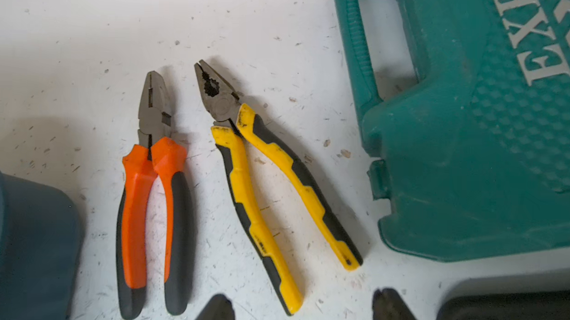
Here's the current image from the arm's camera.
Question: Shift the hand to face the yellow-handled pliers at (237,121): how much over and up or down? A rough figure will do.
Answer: left: 5 centimetres, up: 0 centimetres

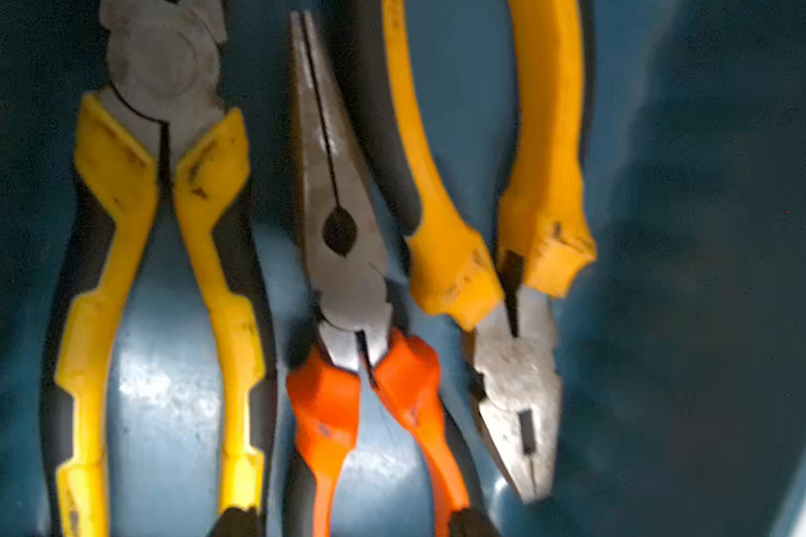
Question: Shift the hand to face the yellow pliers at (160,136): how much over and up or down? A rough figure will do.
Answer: left: 4 centimetres, up: 5 centimetres

